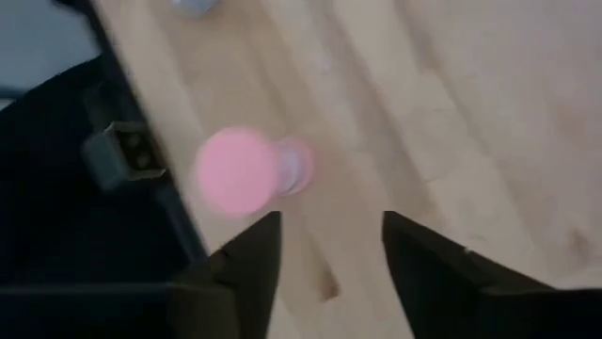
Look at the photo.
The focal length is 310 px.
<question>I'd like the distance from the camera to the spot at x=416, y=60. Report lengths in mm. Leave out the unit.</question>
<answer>231</answer>
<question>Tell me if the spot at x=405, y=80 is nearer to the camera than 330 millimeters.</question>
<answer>Yes</answer>
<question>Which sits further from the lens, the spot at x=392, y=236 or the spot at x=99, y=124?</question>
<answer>spot at x=99, y=124</answer>
